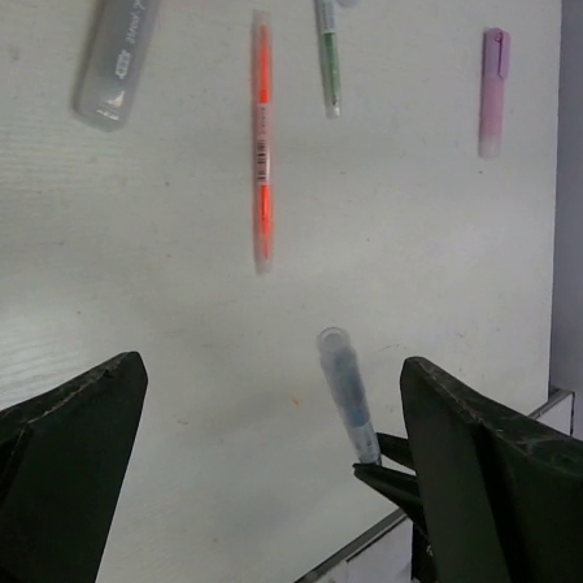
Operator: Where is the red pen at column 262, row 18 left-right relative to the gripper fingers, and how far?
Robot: Left by 0.5 inches
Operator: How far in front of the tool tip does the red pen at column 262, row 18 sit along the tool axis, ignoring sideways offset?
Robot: ~9.7 inches
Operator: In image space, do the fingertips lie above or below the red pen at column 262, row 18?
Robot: Below
